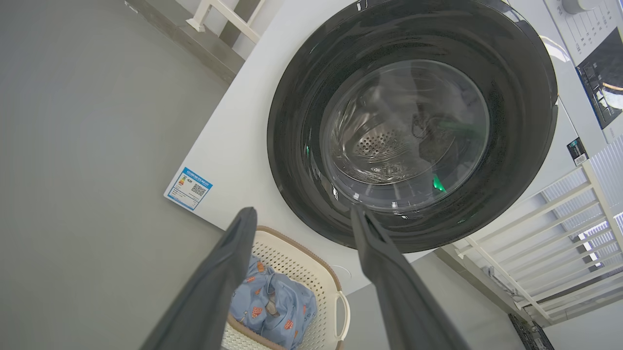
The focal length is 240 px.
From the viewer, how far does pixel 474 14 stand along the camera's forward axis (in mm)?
296

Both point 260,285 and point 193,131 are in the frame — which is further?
point 193,131

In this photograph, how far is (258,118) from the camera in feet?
1.360

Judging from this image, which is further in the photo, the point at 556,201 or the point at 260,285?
the point at 556,201

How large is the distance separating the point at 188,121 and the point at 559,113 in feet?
2.966

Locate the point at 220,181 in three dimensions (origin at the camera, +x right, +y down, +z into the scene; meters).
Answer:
(-0.184, 0.024, 0.497)

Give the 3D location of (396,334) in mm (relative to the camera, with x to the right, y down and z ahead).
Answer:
(25, 47, 68)

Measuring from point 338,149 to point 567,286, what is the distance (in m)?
2.527

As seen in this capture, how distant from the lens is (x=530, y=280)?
1.771 metres

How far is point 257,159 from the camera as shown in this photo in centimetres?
46.0

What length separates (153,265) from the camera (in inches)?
17.73

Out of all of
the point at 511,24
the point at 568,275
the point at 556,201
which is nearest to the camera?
the point at 511,24

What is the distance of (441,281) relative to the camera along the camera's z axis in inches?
55.94

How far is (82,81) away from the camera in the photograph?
59.7cm

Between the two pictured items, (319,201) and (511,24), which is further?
(319,201)

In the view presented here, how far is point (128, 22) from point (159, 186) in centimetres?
78.9

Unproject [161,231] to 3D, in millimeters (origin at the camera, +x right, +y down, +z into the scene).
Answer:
(-312, 130, 502)

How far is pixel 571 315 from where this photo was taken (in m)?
1.839

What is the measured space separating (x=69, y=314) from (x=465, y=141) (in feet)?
2.280

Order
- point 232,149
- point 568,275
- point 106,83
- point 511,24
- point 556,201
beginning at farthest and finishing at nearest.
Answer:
1. point 568,275
2. point 556,201
3. point 106,83
4. point 232,149
5. point 511,24

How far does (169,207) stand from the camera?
548 millimetres

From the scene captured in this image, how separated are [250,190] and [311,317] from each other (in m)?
0.318

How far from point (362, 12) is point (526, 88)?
10.47 inches
